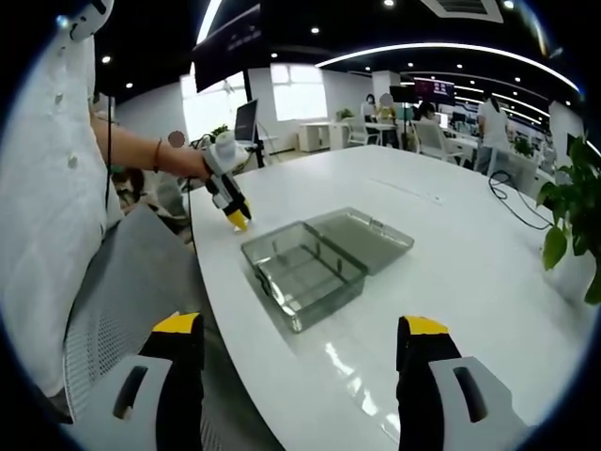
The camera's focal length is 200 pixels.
Question: At what distance from the camera does the box at pixel (306, 267) appear? Use a full sentence.
Answer: The estimated depth of the box at pixel (306, 267) from the camera is 315 millimetres.

Question: At what distance from the camera does the surface at (400, 154) appear? Use a full sentence.
Answer: The estimated depth of the surface at (400, 154) from the camera is 976 millimetres.

Question: At what distance from the camera does the lid at pixel (365, 241) appear? Use a full sentence.
Answer: The estimated depth of the lid at pixel (365, 241) from the camera is 320 millimetres.

Question: At what distance from the camera does the surface at (224, 257) appear? Use a full sentence.
Answer: The estimated depth of the surface at (224, 257) from the camera is 357 millimetres.

Question: At what distance from the camera does the surface at (172, 127) appear? Use a full sentence.
Answer: The estimated depth of the surface at (172, 127) from the camera is 3512 millimetres.

Question: At what distance from the camera does the surface at (380, 124) appear? Use a full sentence.
Answer: The estimated depth of the surface at (380, 124) from the camera is 3303 millimetres.

Question: Does the camera see the surface at (432, 291) from a shorter distance than the surface at (144, 317)? (yes/no)
Answer: no

